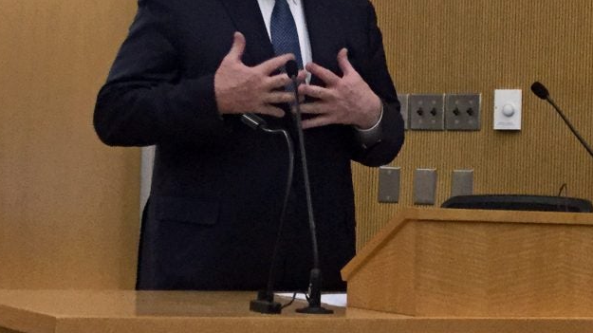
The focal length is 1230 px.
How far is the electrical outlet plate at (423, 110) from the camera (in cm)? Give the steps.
Edges: (425, 94), (425, 131)
Physical span parallel to the image plane: about 13.1 cm
Span in pixels = 131 - 94 = 37 px
Distance = focal length * physical span / span in pixels = 1230 * 13.1 / 37 = 435.5 cm
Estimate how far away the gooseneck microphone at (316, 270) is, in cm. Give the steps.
Edges: (287, 64), (321, 315)
Physical span parallel to the image plane: about 39.3 cm
Span in pixels = sqrt((321 - 287)^2 + (315 - 64)^2) = 253 px
Distance = focal length * physical span / span in pixels = 1230 * 39.3 / 253 = 191.1 cm
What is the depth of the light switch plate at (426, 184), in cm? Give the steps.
Edges: (426, 168), (424, 205)
Physical span parallel to the image plane: about 13.3 cm
Span in pixels = sqrt((426 - 424)^2 + (205 - 168)^2) = 37 px
Distance = focal length * physical span / span in pixels = 1230 * 13.3 / 37 = 442.1 cm
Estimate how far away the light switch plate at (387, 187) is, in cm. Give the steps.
Edges: (390, 166), (388, 204)
Physical span parallel to the image plane: about 13.8 cm
Span in pixels = sqrt((390 - 388)^2 + (204 - 166)^2) = 38 px
Distance = focal length * physical span / span in pixels = 1230 * 13.8 / 38 = 446.7 cm
